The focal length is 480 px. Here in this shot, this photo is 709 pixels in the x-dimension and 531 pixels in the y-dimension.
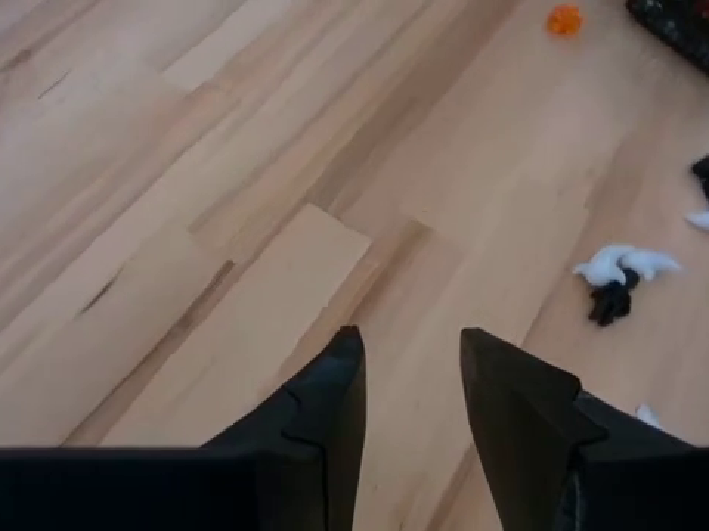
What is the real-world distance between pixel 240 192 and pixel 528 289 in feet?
0.537

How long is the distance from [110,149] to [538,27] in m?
0.289

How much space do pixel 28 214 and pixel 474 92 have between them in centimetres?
26.2

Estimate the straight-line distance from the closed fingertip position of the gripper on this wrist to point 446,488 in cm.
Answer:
13.3

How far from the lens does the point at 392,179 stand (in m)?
0.272

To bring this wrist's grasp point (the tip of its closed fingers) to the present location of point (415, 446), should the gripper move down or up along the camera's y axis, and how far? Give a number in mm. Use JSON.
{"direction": "down", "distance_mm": 63}

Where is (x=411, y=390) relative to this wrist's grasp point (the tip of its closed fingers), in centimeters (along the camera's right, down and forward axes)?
(1.2, 4.0, 11.9)

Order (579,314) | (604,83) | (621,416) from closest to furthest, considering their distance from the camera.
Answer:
1. (621,416)
2. (579,314)
3. (604,83)

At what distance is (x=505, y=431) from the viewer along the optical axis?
0.079 metres

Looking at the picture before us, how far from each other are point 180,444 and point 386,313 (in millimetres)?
111

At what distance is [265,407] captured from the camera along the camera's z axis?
0.069m

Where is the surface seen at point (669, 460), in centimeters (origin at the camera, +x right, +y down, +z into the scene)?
(2.9, 1.8, 4.2)

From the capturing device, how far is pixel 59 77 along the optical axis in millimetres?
282

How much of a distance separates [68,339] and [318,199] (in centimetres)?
13.8

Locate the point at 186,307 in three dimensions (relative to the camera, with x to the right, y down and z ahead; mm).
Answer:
(-81, 20, 236)

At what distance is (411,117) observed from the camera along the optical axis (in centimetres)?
29.1

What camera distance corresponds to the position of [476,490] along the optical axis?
21.2 cm

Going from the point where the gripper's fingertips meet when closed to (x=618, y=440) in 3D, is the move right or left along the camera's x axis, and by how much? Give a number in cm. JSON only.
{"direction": "right", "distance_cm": 1.7}

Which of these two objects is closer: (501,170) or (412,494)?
(412,494)

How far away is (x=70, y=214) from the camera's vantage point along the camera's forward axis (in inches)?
9.84

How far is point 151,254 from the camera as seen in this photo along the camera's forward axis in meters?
0.245

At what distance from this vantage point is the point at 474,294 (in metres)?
0.249

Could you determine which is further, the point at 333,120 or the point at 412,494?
the point at 333,120

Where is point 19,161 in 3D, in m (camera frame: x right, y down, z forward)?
(-0.176, -0.055, 0.260)

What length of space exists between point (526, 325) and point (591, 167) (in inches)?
4.55

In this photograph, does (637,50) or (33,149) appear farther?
(637,50)

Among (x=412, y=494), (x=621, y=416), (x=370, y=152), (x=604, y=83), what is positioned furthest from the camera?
(x=604, y=83)
